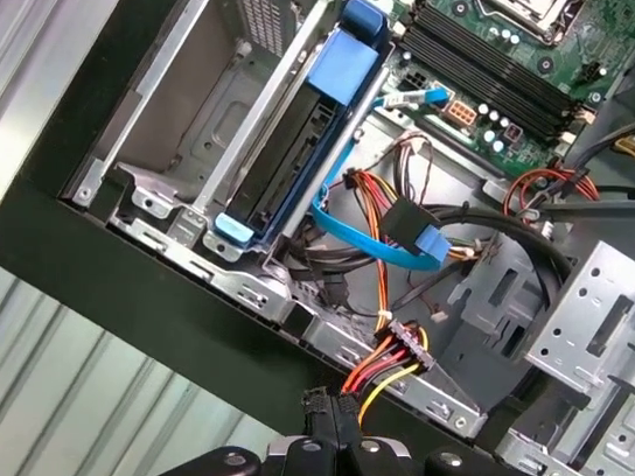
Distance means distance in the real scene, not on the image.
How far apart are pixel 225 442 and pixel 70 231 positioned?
252mm

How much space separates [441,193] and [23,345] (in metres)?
0.347

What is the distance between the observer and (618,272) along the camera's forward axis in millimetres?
201

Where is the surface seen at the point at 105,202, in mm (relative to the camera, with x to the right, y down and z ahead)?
(-86, -14, 183)

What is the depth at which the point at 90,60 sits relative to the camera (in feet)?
0.572

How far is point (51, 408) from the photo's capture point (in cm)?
35.9

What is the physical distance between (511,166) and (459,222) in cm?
7.8

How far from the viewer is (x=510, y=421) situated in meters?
0.198

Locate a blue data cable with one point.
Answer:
[362,240]

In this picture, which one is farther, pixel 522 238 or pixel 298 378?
pixel 522 238

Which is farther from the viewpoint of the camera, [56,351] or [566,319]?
[56,351]

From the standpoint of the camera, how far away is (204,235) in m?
0.198

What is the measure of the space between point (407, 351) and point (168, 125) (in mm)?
198

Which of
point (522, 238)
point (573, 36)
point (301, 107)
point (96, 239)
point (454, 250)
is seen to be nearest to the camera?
point (96, 239)

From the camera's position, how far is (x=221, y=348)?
185mm

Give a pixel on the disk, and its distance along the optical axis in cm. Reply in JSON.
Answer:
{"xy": [321, 123], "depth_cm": 20.2}

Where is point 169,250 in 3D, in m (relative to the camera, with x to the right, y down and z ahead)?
(-0.060, 0.005, 0.187)

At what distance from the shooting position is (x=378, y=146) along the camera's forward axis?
1.147 ft

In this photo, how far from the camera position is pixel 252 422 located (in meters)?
0.367
